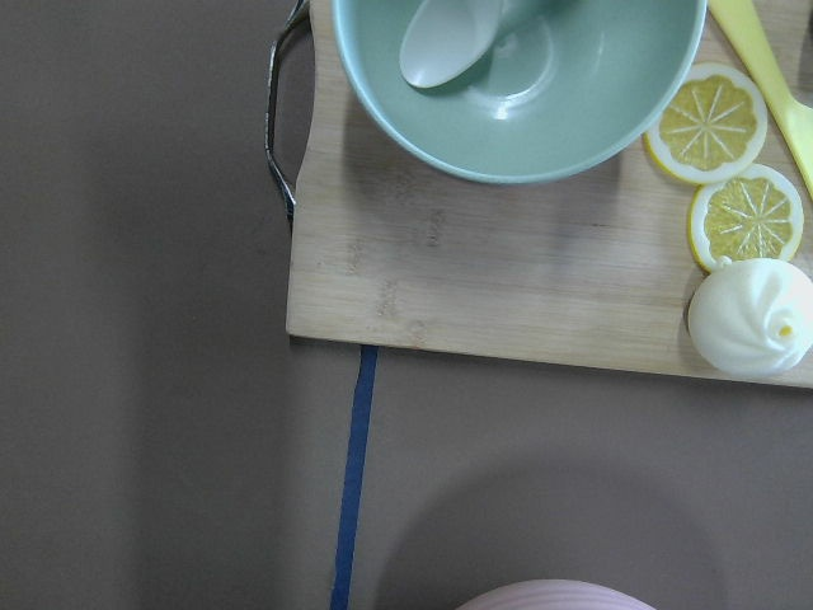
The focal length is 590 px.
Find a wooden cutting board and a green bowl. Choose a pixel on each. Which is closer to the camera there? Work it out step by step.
Wooden cutting board: pixel (568, 272), depth ~ 30.1 cm
Green bowl: pixel (572, 85), depth ~ 25.9 cm
Comparison: 25.9 < 30.1
Closer: green bowl
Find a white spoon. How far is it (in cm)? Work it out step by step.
Location: (450, 32)
Opposite edges: (402, 43), (492, 43)
Apparent span = 492 - 402 = 90 px
Real span ~ 3.9 cm
Distance from the camera = focal length * real span / apparent span = 590 * 3.9 / 90 = 25.6 cm
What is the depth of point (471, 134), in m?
0.260
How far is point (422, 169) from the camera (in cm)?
29.3
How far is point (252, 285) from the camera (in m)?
0.311
